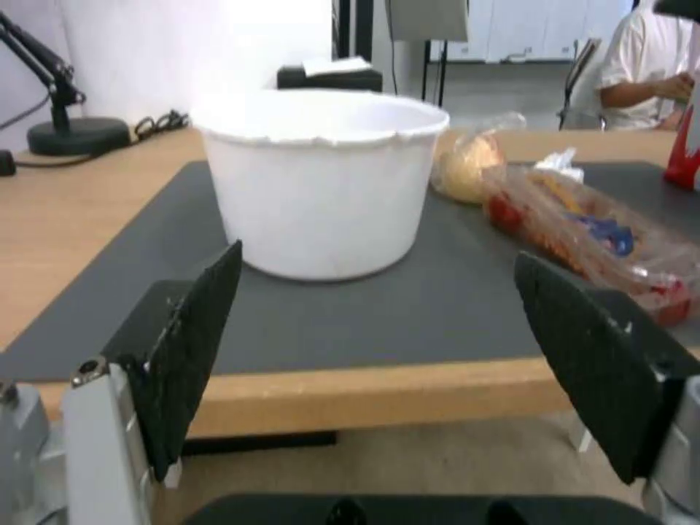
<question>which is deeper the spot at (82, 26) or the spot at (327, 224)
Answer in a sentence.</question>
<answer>Of the spot at (82, 26) and the spot at (327, 224), the one farther from the camera is the spot at (82, 26).</answer>
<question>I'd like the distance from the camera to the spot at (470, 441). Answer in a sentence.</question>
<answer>From where the picture was taken, the spot at (470, 441) is about 115.6 cm away.</answer>
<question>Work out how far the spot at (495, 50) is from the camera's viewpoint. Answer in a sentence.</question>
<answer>The spot at (495, 50) sits 275.1 cm from the camera.</answer>
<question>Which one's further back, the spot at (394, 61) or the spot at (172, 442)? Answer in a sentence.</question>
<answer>Measured from the camera, the farther of the spot at (394, 61) and the spot at (172, 442) is the spot at (394, 61).</answer>
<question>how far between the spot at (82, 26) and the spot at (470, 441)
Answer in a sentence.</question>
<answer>The distance of the spot at (82, 26) from the spot at (470, 441) is about 133.4 cm.</answer>
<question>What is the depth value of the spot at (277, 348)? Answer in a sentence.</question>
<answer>Relative to the camera, the spot at (277, 348) sits at a depth of 23.6 cm.</answer>
